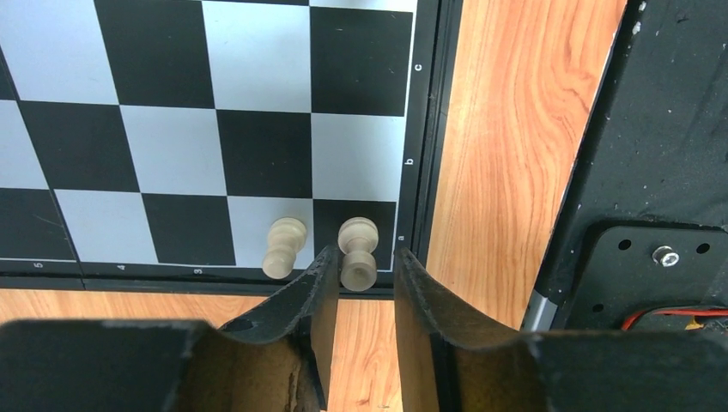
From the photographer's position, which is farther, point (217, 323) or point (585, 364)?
point (217, 323)

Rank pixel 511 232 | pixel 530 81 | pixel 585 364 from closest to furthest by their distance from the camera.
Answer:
pixel 585 364 → pixel 530 81 → pixel 511 232

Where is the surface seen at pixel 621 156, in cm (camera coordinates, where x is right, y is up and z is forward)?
(11.6, 2.4, 17.0)

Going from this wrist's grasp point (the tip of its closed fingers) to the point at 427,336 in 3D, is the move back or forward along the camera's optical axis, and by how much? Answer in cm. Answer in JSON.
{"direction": "back", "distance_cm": 8.2}

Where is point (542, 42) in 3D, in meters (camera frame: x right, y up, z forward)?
(0.069, 0.067, 0.148)

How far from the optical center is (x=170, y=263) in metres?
0.168

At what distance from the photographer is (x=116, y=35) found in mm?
126

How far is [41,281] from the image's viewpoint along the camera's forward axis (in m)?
0.170

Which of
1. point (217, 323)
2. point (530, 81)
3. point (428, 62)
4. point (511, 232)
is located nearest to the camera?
point (428, 62)

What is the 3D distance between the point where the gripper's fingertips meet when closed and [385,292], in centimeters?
3.9

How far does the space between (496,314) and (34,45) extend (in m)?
0.237

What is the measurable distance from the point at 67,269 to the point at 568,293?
254 millimetres

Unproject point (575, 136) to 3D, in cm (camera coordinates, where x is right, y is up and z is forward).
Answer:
(9.2, 3.3, 16.6)

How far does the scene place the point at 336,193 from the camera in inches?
6.07

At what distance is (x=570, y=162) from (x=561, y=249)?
0.048 meters

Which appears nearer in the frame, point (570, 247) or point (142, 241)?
point (142, 241)

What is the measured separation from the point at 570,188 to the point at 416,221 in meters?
0.083

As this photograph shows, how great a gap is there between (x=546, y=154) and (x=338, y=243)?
0.338 ft

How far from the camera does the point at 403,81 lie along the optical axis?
13.5cm

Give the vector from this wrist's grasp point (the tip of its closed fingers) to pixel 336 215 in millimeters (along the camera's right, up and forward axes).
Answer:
(-13, 15, 9)

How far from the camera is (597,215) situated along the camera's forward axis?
0.604 feet

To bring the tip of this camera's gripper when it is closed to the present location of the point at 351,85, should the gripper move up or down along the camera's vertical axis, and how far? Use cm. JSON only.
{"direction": "up", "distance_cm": 6.3}

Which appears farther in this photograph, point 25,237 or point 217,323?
point 217,323

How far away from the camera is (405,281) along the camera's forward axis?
106 mm

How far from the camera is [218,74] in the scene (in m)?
0.132

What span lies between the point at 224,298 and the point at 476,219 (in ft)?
0.463

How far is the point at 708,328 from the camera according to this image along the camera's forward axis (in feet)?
0.688
